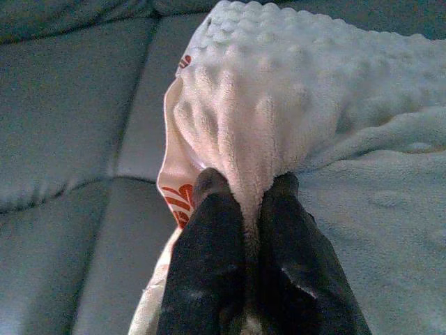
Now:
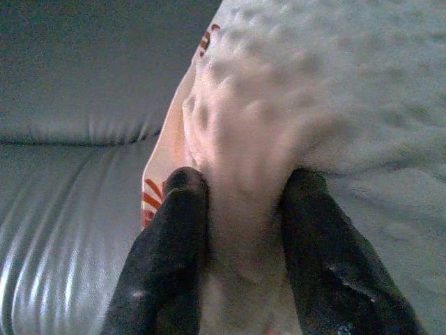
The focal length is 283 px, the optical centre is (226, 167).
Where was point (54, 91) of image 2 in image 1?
out of view
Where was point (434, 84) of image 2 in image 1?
hidden
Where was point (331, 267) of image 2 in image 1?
on the gripper
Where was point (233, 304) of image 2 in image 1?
out of view
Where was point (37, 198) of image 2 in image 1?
out of view
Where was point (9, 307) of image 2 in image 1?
out of view
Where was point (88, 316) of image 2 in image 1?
out of view
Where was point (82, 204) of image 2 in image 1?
out of view
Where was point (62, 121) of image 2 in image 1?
out of view
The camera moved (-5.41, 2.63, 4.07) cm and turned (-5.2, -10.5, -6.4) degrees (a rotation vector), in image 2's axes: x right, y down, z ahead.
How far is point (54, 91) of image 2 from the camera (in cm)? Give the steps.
Match in image 1: out of view, so can't triangulate
Estimated depth ≈ 37.5 cm
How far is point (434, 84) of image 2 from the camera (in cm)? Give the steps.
Match in image 1: hidden, so can't triangulate
Estimated depth ≈ 11.5 cm
